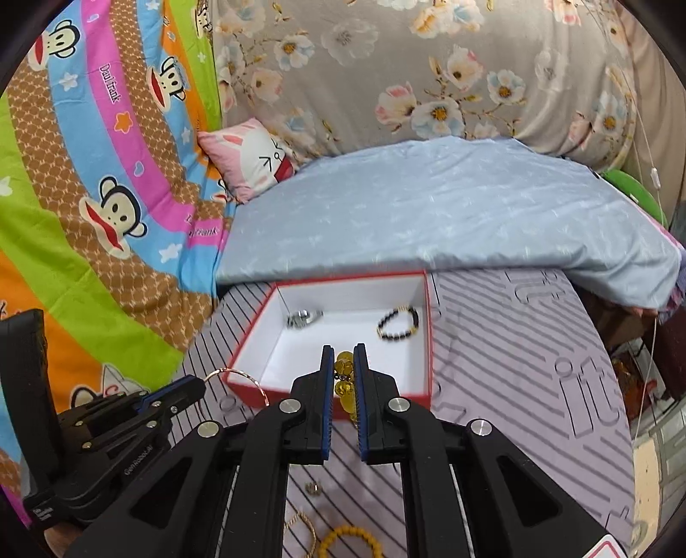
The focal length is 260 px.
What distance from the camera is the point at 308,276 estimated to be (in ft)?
1.60

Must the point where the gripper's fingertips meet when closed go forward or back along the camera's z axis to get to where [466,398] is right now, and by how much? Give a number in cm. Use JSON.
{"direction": "forward", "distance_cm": 12.4}

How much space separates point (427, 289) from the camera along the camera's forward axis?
32.0 cm

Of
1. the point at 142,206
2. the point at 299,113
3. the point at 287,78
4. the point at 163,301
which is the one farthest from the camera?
the point at 299,113

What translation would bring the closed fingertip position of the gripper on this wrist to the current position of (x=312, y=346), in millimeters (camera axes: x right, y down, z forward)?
(-46, 46, 245)

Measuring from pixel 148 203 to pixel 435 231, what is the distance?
2.311 ft

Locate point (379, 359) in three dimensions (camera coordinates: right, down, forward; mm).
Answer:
(45, 89, 329)

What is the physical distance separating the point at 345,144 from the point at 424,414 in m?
1.20

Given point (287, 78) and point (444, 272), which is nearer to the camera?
point (444, 272)

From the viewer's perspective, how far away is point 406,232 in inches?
19.20

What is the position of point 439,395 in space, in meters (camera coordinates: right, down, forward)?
(0.107, 0.119, 0.269)

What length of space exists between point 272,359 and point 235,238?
0.42 metres

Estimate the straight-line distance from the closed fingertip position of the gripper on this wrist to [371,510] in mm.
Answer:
186

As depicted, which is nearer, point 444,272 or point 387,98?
point 444,272

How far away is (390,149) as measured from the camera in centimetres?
99.0

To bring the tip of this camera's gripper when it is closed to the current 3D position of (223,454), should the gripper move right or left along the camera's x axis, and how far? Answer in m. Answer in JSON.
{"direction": "left", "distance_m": 0.033}

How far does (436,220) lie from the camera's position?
500 millimetres

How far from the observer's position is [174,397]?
0.15m

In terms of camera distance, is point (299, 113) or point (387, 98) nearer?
point (387, 98)

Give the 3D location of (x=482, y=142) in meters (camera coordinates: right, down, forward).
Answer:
(0.574, -0.608, 0.871)

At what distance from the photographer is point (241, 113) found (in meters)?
0.94

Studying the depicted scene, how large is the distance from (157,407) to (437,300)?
1.209 feet

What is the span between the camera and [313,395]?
0.08m

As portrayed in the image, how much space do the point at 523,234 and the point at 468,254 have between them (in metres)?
0.14

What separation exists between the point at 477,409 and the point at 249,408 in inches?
10.98

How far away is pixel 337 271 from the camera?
466 millimetres

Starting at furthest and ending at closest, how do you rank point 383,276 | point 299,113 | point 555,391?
point 299,113, point 383,276, point 555,391
